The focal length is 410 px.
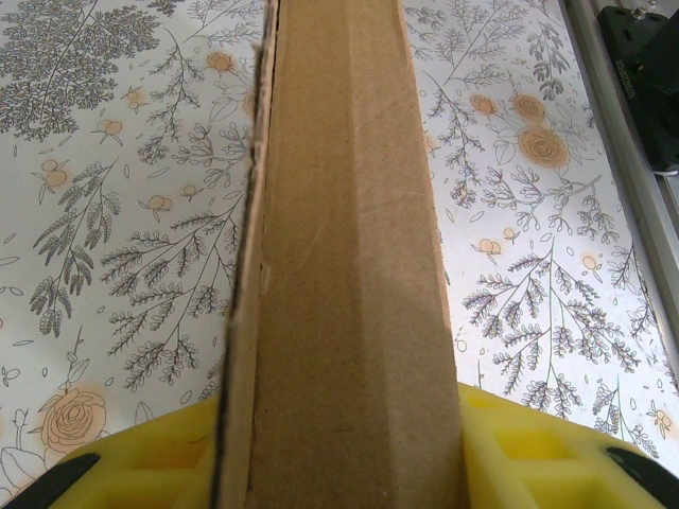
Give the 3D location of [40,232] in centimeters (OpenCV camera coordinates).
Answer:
(-16.6, -1.2, 22.4)

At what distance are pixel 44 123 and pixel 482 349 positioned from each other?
0.299 m

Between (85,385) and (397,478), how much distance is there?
0.185 metres

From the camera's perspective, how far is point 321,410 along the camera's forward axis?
0.221 ft

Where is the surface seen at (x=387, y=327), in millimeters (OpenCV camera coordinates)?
(8, 13, 74)

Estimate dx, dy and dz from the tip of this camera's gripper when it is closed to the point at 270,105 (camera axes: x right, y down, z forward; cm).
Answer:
(-1.9, -7.0, 0.5)

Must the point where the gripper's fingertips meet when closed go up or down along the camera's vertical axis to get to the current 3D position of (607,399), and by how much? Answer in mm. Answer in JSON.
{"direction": "down", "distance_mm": 45}

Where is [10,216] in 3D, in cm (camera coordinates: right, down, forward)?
(-18.4, -2.1, 22.6)

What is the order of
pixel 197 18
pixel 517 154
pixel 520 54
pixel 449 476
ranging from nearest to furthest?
pixel 449 476 → pixel 517 154 → pixel 197 18 → pixel 520 54

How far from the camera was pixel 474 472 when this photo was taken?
6.3cm

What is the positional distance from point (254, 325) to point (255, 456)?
22mm

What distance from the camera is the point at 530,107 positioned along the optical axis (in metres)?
0.328

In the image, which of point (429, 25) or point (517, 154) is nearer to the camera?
point (517, 154)

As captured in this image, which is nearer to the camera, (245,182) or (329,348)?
(329,348)

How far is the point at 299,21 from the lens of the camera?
0.368 ft

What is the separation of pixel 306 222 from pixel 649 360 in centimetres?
25.1

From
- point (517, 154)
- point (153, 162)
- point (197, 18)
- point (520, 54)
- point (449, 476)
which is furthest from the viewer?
point (520, 54)

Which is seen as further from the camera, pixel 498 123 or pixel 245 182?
pixel 498 123

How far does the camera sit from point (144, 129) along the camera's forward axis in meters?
0.266

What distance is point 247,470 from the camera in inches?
2.55

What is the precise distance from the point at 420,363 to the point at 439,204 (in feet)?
0.692

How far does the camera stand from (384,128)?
0.097m

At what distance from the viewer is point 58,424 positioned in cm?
18.4

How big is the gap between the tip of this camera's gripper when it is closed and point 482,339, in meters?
0.157

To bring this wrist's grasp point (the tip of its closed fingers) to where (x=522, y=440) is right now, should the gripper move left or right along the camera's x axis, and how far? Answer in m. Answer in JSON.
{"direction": "right", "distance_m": 0.029}

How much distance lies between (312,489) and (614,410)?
0.737 feet

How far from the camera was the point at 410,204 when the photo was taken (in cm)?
8.8
